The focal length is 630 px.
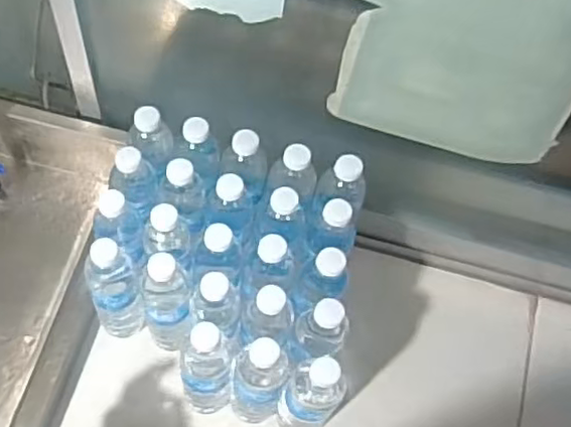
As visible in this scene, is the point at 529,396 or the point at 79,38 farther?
the point at 529,396

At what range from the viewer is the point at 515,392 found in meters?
0.89

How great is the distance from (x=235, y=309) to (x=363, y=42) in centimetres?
31.3

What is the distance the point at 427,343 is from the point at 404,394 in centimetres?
9.0

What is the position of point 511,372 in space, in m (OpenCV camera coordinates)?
(0.310, 0.225, 0.902)

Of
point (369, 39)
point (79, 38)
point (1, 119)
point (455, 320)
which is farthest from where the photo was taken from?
point (455, 320)

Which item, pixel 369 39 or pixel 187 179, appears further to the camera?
pixel 187 179

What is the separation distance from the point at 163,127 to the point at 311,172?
0.20 metres

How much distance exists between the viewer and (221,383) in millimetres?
712

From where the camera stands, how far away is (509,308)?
0.97 m

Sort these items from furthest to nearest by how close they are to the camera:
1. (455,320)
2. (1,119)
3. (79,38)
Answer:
(455,320) > (1,119) > (79,38)

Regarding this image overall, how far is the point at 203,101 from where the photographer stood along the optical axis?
0.82m

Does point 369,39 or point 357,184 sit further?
point 357,184

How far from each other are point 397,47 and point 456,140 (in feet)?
0.44

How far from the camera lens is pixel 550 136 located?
2.404 ft

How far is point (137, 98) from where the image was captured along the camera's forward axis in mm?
827

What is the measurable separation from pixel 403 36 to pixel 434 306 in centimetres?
43.1

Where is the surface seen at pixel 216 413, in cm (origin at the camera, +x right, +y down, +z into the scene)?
(-9.3, 26.9, 80.9)

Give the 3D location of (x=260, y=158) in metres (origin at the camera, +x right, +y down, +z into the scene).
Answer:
(-0.036, -0.064, 0.813)

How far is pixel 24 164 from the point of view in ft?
3.07

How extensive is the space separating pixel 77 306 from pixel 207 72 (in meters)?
0.35

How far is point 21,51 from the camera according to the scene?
2.905 ft

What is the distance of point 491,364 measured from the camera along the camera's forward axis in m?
0.91
